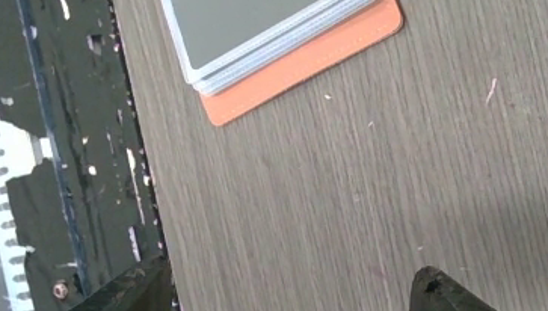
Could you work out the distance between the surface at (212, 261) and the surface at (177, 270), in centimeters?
Approximately 2.3 cm.
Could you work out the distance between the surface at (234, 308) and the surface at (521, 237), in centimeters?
Approximately 14.2 cm.
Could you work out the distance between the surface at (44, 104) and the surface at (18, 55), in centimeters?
Approximately 3.3 cm.
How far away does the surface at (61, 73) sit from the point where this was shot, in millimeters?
Approximately 368 mm.
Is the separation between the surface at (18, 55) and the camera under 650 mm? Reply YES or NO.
YES.
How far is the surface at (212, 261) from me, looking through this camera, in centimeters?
Approximately 32.4 cm.
